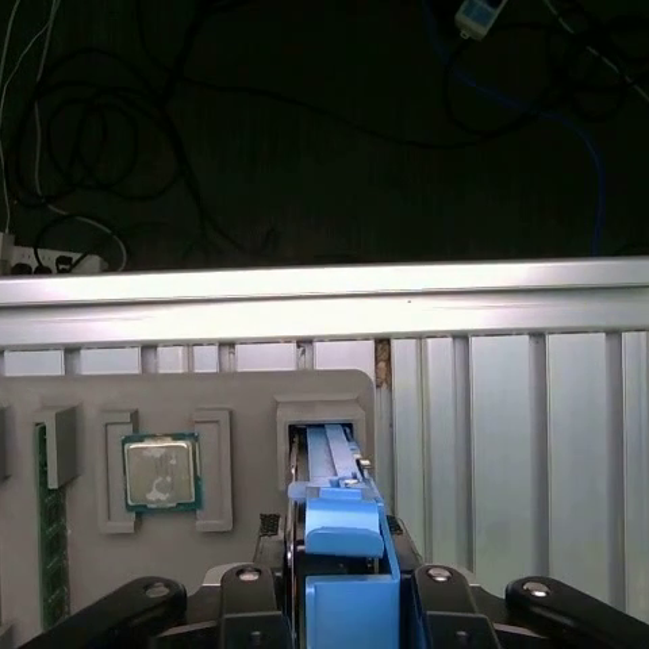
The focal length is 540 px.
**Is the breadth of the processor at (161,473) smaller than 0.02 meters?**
Nope

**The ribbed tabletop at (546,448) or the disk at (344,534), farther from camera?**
The ribbed tabletop

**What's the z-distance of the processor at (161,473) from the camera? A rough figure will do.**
25 centimeters

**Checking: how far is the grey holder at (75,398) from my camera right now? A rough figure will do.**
27 centimeters

